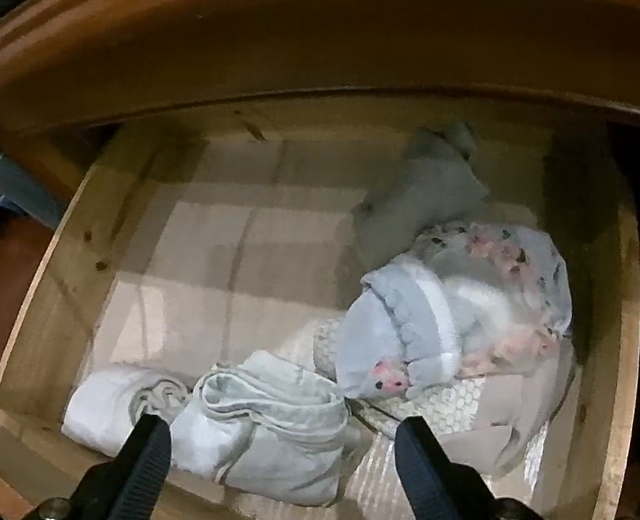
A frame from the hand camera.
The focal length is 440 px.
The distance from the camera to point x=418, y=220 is 20.4 centimetres.
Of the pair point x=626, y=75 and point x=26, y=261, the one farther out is point x=26, y=261.
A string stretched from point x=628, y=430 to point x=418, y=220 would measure 13.2 centimetres.
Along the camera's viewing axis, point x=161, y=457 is 9.9 centimetres out.
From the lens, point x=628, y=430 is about 13.1 centimetres away.
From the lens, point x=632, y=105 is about 11.5 centimetres away.
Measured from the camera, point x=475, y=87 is 13.9 centimetres away.
